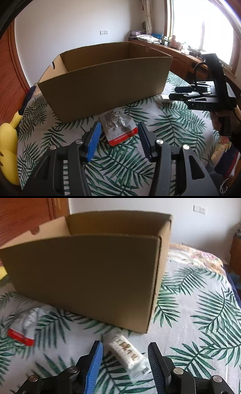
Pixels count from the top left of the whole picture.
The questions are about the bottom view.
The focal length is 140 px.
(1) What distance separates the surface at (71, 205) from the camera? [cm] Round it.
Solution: 175 centimetres
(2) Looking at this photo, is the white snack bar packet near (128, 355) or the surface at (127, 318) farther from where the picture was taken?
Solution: the surface at (127, 318)
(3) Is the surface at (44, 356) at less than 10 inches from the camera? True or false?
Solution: true
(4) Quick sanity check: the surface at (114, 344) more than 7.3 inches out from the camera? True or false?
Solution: false
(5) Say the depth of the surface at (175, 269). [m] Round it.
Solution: 0.29 metres
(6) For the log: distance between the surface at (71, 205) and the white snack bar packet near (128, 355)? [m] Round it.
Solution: 2.40 metres
